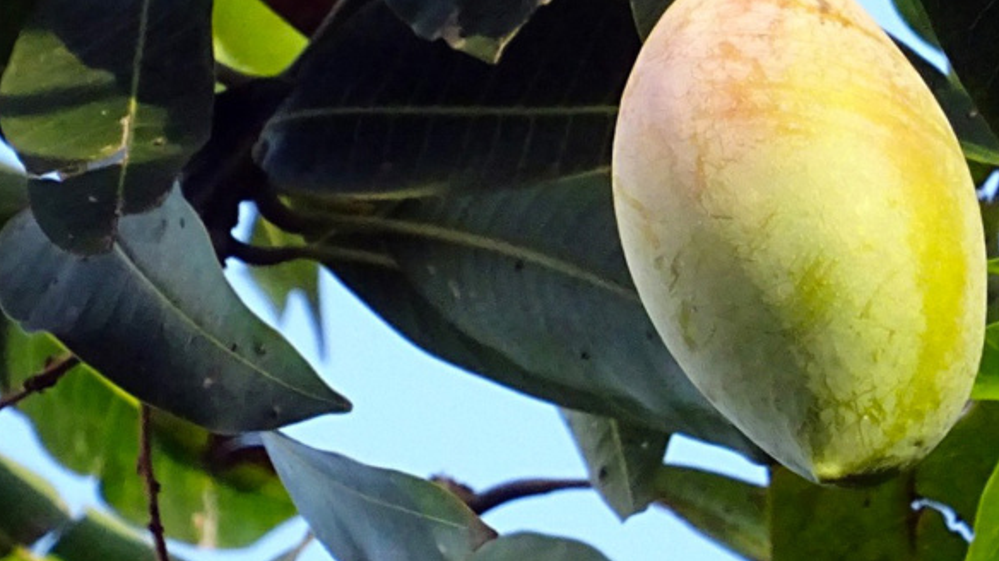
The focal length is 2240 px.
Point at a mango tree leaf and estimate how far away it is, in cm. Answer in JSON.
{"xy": [531, 298], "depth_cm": 67.4}
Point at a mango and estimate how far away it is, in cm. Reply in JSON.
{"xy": [803, 218], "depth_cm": 43.5}
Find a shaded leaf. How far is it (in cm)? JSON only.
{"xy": [118, 74], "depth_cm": 58.7}
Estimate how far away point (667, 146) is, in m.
0.45
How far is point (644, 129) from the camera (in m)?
0.46
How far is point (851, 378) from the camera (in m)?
0.44
